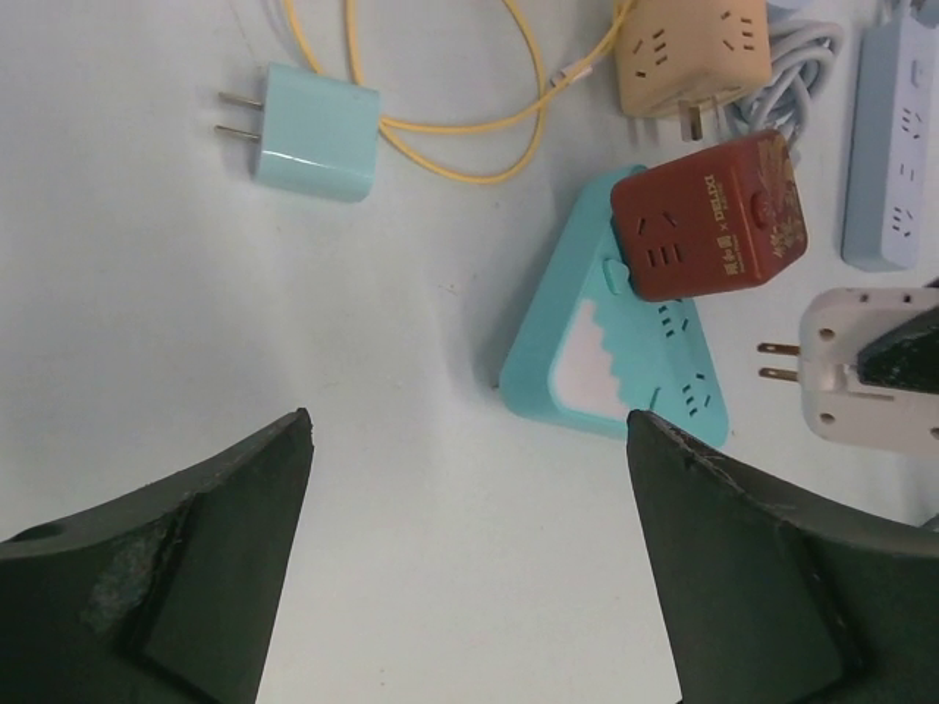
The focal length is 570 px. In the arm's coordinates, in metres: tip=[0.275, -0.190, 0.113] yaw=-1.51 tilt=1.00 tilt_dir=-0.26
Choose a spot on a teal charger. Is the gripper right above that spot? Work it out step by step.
Teal charger: at (316, 135)
Spot straight below the gripper: (360, 409)
Gap right in the image ≈ -0.025 m
Gap up in the image ≈ 0.102 m
Image right, in the arm's axes = (cos(yaw), sin(yaw)) = (cos(-1.51), sin(-1.51)) = (0.061, -0.998)
Image up, in the arm's axes = (-sin(yaw), cos(yaw)) = (0.998, 0.061)
Move = gap right × image right + gap up × image up = -0.025 × (0.061, -0.998) + 0.102 × (0.998, 0.061) = (0.100, 0.031) m
New position = tip + move = (0.275, -0.190) + (0.100, 0.031) = (0.375, -0.159) m
Distance to move = √(0.100² + 0.031²) = 0.105 m
Lined up (within 0.02 m)? 0.105 ≥ 0.02, so no
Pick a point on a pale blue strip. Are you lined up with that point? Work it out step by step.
Pale blue strip: at (891, 132)
Spot straight below the gripper: (360, 409)
Gap right in the image ≈ 0.351 m
Gap up in the image ≈ 0.175 m
Image right, in the arm's axes = (cos(yaw), sin(yaw)) = (cos(-1.51), sin(-1.51)) = (0.061, -0.998)
Image up, in the arm's axes = (-sin(yaw), cos(yaw)) = (0.998, 0.061)
Move = gap right × image right + gap up × image up = 0.351 × (0.061, -0.998) + 0.175 × (0.998, 0.061) = (0.196, -0.340) m
New position = tip + move = (0.275, -0.190) + (0.196, -0.340) = (0.471, -0.530) m
Distance to move = √(0.196² + (-0.340)²) = 0.392 m
Lined up (within 0.02 m)? 0.392 ≥ 0.02, so no
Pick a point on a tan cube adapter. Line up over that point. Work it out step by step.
Tan cube adapter: at (693, 50)
Spot straight below the gripper: (360, 409)
Gap right in the image ≈ 0.139 m
Gap up in the image ≈ 0.162 m
Image right, in the arm's axes = (cos(yaw), sin(yaw)) = (cos(-1.51), sin(-1.51)) = (0.061, -0.998)
Image up, in the arm's axes = (-sin(yaw), cos(yaw)) = (0.998, 0.061)
Move = gap right × image right + gap up × image up = 0.139 × (0.061, -0.998) + 0.162 × (0.998, 0.061) = (0.170, -0.129) m
New position = tip + move = (0.275, -0.190) + (0.170, -0.129) = (0.445, -0.319) m
Distance to move = √(0.170² + (-0.129)²) = 0.213 m
Lined up to begin with (within 0.02 m)? 0.213 ≥ 0.02, so no
